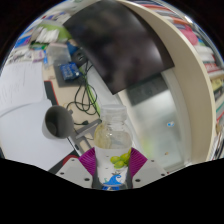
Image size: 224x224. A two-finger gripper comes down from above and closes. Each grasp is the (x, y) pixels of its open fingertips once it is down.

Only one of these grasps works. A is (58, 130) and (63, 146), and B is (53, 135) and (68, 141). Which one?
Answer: A

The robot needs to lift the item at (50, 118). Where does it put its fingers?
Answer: [[55, 129], [66, 147]]

